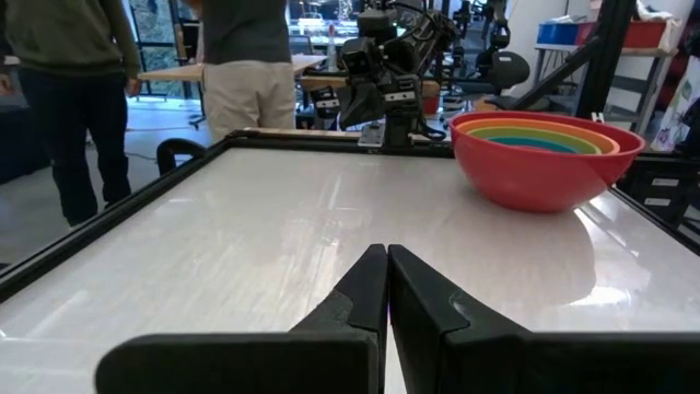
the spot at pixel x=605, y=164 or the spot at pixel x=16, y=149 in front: The spot at pixel x=605, y=164
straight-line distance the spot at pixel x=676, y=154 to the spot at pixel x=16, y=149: 364.8 cm
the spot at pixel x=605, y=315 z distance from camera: 31.9 cm
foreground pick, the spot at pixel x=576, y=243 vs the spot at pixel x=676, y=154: The spot at pixel x=576, y=243
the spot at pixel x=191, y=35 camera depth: 329.4 cm
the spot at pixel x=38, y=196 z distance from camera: 232.9 cm
